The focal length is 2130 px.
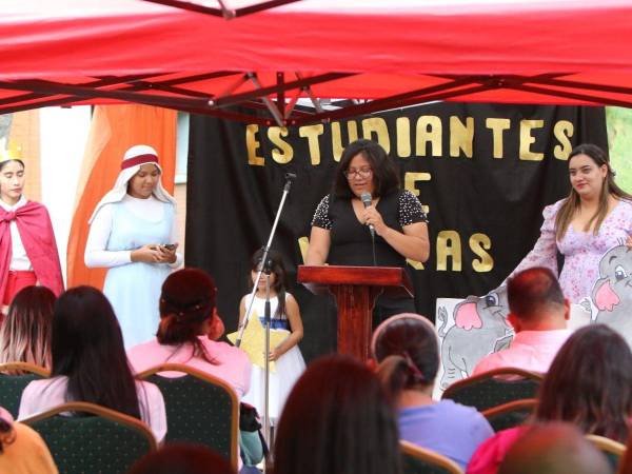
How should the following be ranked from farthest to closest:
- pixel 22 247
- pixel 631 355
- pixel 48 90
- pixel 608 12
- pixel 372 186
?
pixel 22 247 → pixel 372 186 → pixel 48 90 → pixel 608 12 → pixel 631 355

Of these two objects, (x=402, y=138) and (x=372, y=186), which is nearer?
(x=372, y=186)

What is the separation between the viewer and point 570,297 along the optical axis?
483 inches

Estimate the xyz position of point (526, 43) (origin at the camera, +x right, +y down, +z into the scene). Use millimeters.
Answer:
(678, -623, 6884)

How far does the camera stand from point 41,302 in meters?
8.38

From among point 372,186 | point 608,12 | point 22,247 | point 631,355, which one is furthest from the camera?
point 22,247

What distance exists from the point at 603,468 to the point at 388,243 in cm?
834

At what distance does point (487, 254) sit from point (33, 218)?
122 inches

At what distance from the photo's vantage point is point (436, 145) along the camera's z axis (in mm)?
14545

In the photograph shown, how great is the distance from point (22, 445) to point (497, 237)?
994 centimetres

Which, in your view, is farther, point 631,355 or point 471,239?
point 471,239

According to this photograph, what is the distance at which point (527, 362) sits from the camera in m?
7.41

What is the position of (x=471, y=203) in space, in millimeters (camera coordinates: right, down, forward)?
(1061, -227, 14574)

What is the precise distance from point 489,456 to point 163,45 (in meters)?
2.50

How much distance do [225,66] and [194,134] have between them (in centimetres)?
787

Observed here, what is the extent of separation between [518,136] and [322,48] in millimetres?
7677

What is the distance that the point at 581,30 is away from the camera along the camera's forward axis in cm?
684

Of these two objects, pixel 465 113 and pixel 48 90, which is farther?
pixel 465 113

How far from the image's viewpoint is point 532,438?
290 centimetres

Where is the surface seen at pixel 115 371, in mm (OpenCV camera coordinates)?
(-617, 413, 6565)

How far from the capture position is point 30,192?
1685 cm

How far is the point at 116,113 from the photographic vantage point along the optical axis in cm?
1490

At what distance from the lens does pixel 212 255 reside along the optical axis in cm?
1499
